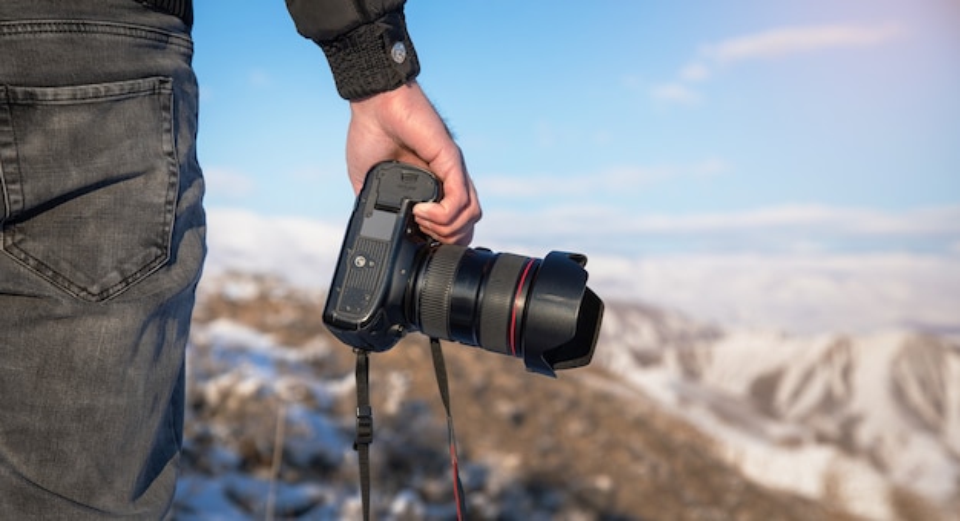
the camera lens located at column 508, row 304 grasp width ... 3.1 inches.
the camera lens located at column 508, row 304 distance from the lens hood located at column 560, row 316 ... 1.8 inches.
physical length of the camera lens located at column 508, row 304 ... 6.1 inches.
